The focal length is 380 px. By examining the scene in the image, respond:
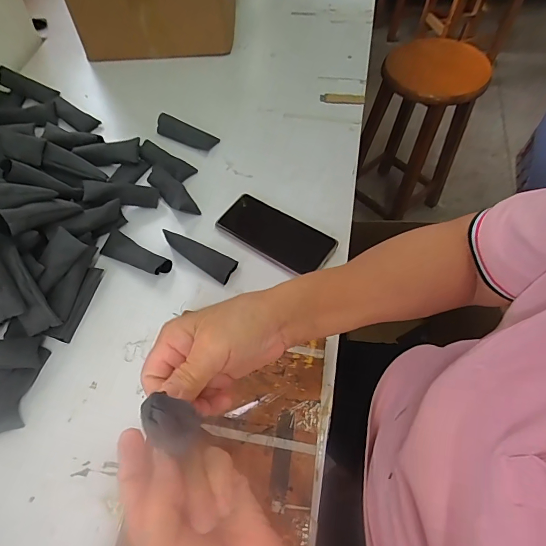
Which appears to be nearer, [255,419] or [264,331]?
[264,331]

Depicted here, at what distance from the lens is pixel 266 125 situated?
67.7 centimetres

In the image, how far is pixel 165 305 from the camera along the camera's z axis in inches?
18.59

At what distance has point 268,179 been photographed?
23.33 inches

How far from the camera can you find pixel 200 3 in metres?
0.73

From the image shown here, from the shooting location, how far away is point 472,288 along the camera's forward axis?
0.35m

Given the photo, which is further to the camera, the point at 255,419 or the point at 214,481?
the point at 255,419

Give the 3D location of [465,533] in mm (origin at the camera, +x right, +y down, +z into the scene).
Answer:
(128, 177, 257)

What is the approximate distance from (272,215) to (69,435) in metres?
0.38

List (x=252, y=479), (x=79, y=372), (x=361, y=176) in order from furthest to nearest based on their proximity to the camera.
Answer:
(x=361, y=176) → (x=79, y=372) → (x=252, y=479)

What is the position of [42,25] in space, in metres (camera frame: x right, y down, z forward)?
(-0.526, -0.555, 0.848)

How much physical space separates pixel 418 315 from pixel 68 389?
389mm

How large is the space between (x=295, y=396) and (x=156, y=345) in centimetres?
21.3

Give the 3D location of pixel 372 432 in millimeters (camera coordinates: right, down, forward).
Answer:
(112, 185, 435)

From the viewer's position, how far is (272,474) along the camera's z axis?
1.215 ft

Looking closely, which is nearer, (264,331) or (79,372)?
(264,331)

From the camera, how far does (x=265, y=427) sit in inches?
15.37

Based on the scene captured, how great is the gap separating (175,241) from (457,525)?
1.373 feet

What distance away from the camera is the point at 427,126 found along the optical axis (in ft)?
4.02

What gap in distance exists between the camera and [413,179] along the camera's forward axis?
58.27 inches

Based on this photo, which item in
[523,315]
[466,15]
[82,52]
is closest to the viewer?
[523,315]

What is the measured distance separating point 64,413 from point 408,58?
1.20 metres

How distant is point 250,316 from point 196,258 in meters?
0.28
